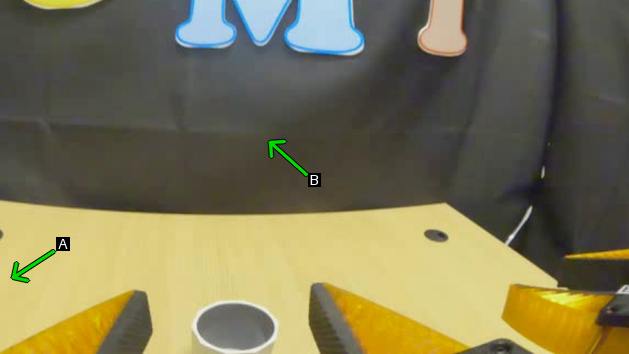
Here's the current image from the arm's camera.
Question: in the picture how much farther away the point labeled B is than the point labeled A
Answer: 12.0 inches.

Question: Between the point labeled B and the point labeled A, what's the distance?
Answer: 19.5 inches.

